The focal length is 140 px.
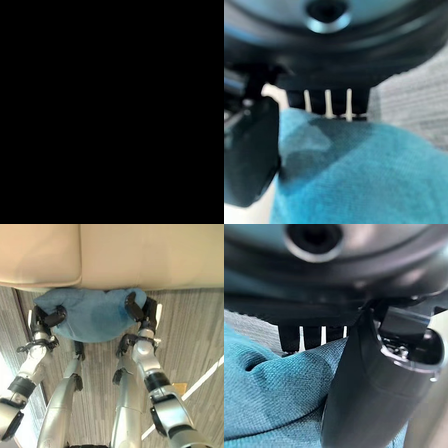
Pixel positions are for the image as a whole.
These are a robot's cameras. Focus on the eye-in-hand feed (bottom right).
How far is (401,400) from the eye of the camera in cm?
7.3

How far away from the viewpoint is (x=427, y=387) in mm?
69

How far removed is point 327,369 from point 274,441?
44 mm

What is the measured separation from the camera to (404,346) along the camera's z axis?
2.86 inches

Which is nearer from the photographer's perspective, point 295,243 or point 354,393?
point 295,243

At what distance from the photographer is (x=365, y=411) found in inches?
3.12

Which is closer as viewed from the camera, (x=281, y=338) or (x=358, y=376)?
(x=358, y=376)

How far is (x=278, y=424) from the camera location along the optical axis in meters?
0.069

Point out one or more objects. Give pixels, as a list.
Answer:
- teal fabric (245,396)

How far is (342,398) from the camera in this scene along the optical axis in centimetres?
8.3

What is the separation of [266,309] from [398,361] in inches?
2.69

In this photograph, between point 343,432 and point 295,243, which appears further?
point 343,432

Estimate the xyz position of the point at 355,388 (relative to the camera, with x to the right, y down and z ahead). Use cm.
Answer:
(1.1, 2.9, 7.8)

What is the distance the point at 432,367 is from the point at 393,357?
0.64 inches

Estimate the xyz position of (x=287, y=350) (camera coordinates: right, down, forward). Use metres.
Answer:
(-0.042, 0.012, 0.120)

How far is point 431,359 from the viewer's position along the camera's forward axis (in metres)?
0.067

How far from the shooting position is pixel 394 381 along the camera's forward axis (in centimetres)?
6.8

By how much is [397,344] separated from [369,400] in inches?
1.34
